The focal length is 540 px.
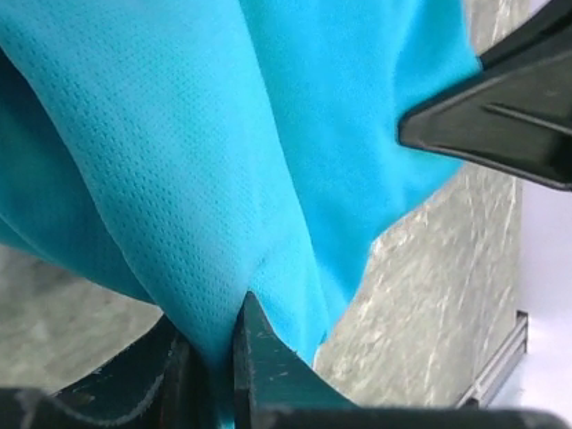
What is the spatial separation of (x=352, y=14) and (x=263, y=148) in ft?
0.272

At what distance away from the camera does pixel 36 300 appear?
244 millimetres

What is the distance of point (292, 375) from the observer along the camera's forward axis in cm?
8.6

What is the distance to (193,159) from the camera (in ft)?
0.389

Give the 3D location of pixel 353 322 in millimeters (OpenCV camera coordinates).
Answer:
(57, 92, 464)

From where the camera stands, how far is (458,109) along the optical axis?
22.4 cm

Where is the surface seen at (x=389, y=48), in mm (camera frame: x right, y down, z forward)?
(39, -62, 210)

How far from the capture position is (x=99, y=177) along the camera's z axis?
10.6 centimetres

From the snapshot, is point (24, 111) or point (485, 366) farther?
point (485, 366)

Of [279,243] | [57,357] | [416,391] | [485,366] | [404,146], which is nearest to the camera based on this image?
[279,243]

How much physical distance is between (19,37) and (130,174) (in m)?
0.032

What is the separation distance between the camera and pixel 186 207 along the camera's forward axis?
0.114 meters

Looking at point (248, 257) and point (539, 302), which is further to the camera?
point (539, 302)

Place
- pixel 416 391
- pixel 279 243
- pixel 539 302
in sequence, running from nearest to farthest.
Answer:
pixel 279 243 < pixel 416 391 < pixel 539 302

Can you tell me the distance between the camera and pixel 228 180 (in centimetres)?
12.8

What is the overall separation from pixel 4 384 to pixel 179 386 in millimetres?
202

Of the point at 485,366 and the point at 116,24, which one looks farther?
the point at 485,366

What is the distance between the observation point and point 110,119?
0.345 ft

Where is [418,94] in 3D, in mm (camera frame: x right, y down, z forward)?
(52, -48, 221)

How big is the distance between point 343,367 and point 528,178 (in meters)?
0.275

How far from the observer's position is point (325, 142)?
210mm

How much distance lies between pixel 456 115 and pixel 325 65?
0.060 meters

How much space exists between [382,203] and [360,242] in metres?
0.018
